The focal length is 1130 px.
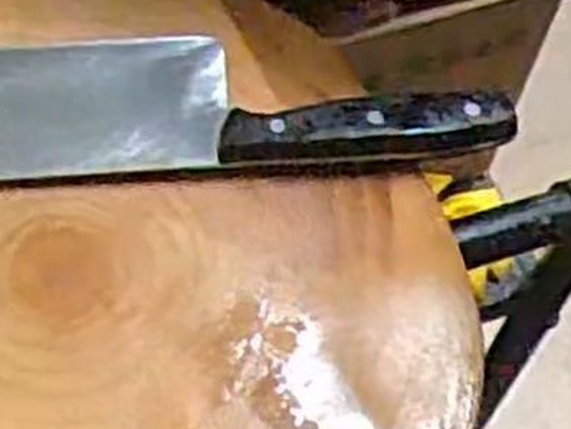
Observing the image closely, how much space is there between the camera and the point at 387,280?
46.3cm

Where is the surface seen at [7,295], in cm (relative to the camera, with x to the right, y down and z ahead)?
(-11.1, 3.2, 44.6)

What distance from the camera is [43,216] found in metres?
0.465

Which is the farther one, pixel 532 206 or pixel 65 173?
pixel 532 206

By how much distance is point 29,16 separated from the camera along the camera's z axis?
0.515 m

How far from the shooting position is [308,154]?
0.481 m

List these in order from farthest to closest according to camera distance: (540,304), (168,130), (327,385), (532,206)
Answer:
(540,304)
(532,206)
(168,130)
(327,385)

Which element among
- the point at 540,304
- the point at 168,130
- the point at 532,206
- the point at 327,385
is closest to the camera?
the point at 327,385

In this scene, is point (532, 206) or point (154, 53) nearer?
point (154, 53)

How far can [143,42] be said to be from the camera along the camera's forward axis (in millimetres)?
512

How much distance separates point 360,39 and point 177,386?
0.901ft

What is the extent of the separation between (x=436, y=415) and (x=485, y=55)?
1.015 feet

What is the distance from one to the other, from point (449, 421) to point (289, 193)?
11.4 cm

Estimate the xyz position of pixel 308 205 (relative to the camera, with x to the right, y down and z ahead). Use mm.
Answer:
(10, -4, 474)

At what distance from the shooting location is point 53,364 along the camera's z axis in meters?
0.434

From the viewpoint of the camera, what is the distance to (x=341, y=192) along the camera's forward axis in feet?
1.570

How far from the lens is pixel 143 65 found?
50.4 cm

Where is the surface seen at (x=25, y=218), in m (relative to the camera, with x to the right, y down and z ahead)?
(-0.108, 0.001, 0.465)

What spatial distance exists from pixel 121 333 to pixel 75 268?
0.111 ft

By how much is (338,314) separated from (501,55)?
11.48 inches

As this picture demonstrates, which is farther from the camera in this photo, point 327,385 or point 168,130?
point 168,130

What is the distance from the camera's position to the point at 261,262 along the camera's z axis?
18.16 inches

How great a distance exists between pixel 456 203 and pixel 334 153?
282mm
